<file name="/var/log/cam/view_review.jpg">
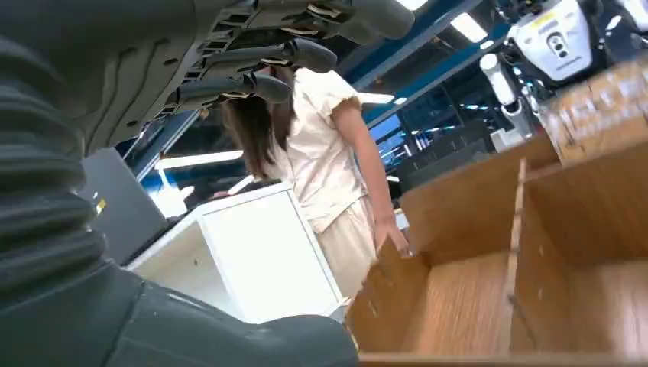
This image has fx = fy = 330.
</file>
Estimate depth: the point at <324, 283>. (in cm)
59.1 cm
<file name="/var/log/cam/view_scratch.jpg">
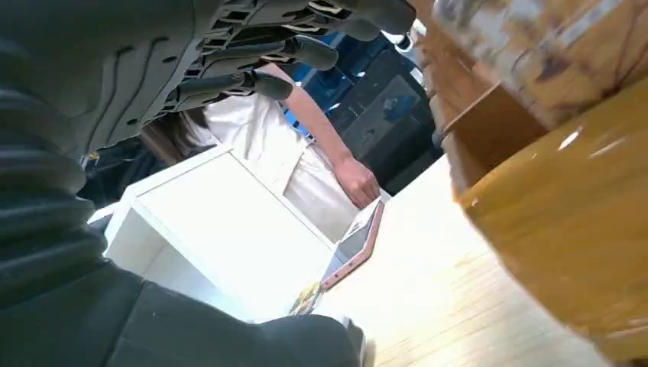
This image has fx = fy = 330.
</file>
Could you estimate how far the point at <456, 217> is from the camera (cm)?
26.6 cm
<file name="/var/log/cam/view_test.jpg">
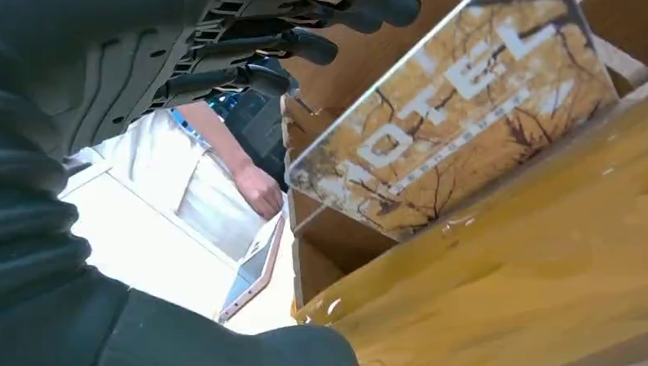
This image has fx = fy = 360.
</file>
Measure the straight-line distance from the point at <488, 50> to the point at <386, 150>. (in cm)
2.7 cm
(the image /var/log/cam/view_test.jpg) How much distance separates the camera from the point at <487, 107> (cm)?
7.2 cm
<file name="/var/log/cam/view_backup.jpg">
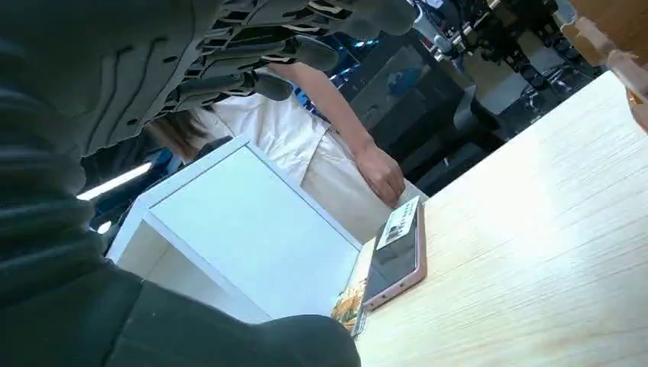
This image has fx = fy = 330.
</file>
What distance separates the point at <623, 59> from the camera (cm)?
10.7 cm
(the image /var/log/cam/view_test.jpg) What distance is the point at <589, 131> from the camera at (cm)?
7.6 cm
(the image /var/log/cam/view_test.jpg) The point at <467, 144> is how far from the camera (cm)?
7.8 cm
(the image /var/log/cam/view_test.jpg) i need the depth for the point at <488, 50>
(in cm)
6.3 cm
